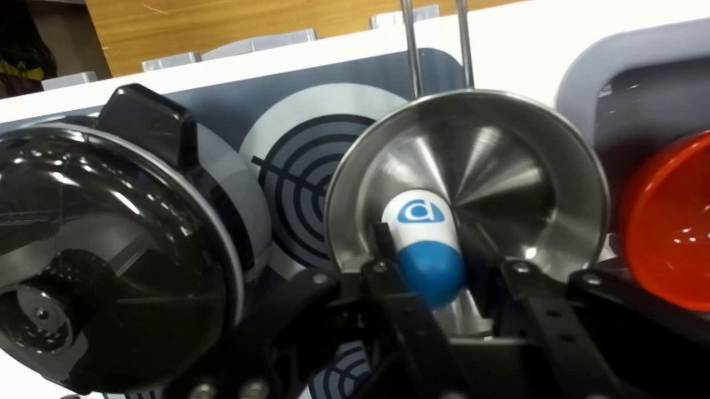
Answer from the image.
Input: What is the depth value of point 508,47? No need to be exact.
Output: 17 centimetres.
Input: Tell me the distance between the camera and point 150,368. No need to be exact.
Output: 17 centimetres.
Input: What's the depth of point 511,226 in this frame? No need to be exact.
Output: 20 centimetres.
Input: What is the depth value of point 533,203? No need to be exact.
Output: 19 centimetres.
Input: Not the pixel distance, the real one: how far is point 508,47 from point 199,251? No need to be exact.
Output: 15 centimetres.
Input: How far is point 647,61 away from point 340,70? No need to be exact.
Output: 13 centimetres.
